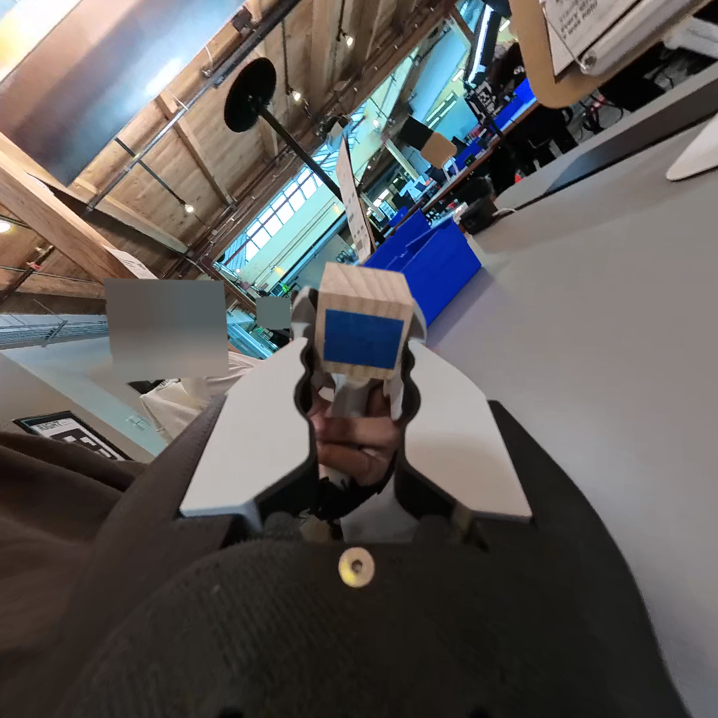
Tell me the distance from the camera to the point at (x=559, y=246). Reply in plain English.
That's 15 inches.
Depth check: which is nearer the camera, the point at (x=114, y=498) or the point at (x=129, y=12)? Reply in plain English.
Closer: the point at (x=114, y=498)
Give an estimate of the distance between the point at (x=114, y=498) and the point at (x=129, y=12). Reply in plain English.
~116 inches
